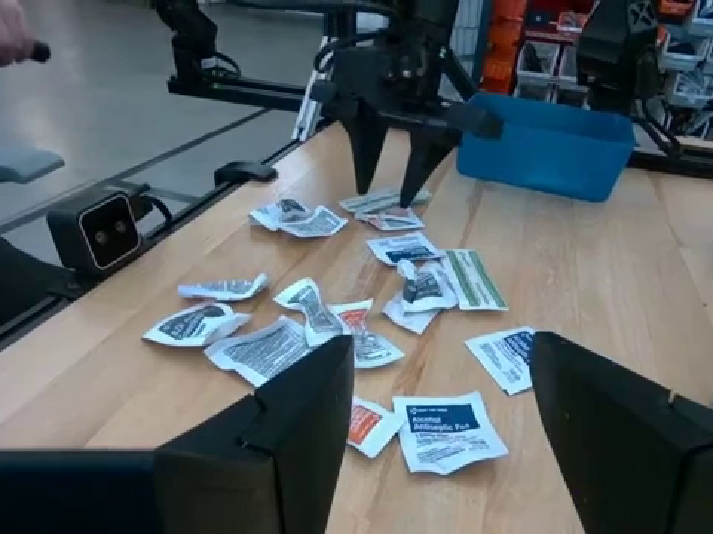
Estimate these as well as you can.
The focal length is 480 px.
**Which is nearer to the camera, would you say: the point at (575, 325) or the point at (440, 491)?**
point at (440, 491)

**Need to know the nearer one: the point at (701, 64) or the point at (259, 135).**
point at (701, 64)

**Camera-to-point at (268, 172) range (centimeters)?**
50.6

**Find the real distance, not the image one, between the point at (701, 64) and the point at (40, 281). Give it in centimeters.**
207.3

**Any idea how far the point at (575, 325) is from the point at (268, 172) (centimeters)?**
33.4

